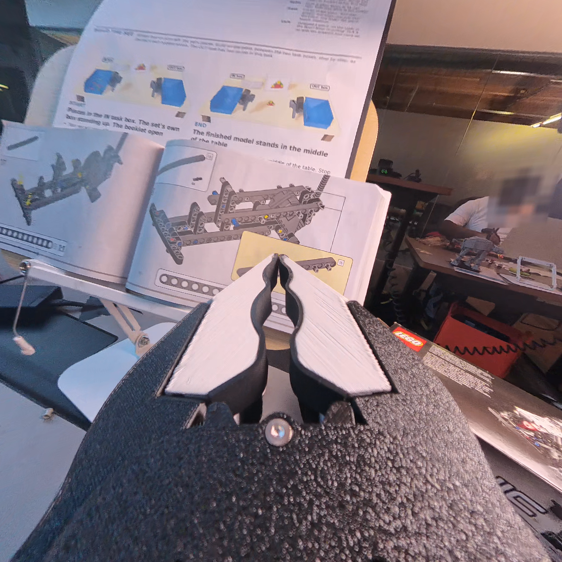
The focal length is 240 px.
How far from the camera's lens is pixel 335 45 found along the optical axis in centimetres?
19.9

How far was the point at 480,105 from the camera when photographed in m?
2.638

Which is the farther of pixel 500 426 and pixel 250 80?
pixel 250 80

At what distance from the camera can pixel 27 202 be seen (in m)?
0.225

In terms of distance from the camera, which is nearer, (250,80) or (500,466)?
(500,466)

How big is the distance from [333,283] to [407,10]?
11.755ft

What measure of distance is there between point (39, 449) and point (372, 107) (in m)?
0.432

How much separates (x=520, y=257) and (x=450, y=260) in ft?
0.996

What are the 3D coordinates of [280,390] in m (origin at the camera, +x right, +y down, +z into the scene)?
(-0.001, 0.155, 0.335)

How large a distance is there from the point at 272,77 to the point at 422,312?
2143 mm

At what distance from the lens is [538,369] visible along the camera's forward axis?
1.641 metres

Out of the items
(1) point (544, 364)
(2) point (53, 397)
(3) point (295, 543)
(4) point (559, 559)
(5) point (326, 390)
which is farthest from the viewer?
(1) point (544, 364)

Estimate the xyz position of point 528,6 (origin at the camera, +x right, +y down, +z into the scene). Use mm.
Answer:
(2109, -2340, 2007)

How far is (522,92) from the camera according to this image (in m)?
2.520

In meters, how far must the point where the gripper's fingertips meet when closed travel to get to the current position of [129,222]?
0.144

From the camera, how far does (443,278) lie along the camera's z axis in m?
1.404

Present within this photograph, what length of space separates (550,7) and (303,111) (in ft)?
11.761

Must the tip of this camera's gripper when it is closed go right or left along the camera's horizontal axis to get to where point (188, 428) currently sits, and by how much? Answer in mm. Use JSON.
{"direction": "left", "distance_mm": 21}

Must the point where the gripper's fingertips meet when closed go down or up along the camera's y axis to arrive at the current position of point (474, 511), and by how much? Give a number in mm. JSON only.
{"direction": "down", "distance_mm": 55}

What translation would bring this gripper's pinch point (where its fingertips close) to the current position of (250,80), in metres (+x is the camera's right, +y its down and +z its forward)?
(-0.026, -0.158, 0.050)

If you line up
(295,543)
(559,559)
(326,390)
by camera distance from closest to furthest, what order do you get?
(295,543)
(326,390)
(559,559)

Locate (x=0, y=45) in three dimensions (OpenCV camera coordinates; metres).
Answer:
(-4.798, -4.018, 4.029)

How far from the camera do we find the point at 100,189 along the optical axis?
0.202 metres

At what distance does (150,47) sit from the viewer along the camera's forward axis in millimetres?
220

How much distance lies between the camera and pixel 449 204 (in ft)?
9.517

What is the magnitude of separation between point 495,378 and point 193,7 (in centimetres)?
44.3

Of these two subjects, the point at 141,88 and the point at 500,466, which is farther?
the point at 141,88
